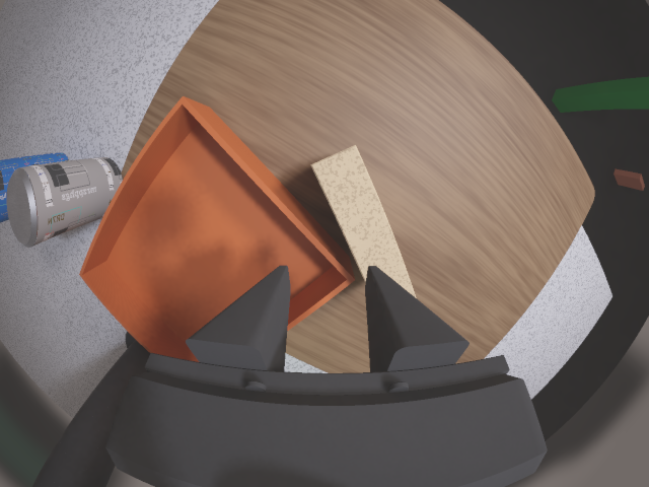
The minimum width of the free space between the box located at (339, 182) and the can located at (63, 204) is 20.3 cm.
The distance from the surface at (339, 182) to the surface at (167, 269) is 20.8 cm.
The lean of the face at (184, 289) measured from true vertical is 90 degrees.
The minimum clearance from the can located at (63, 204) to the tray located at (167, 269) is 1.5 cm.
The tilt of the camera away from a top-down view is 18 degrees.
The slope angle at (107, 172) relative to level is 90 degrees.
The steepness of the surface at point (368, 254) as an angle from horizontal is 0 degrees.
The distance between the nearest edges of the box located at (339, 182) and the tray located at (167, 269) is 0.7 cm.
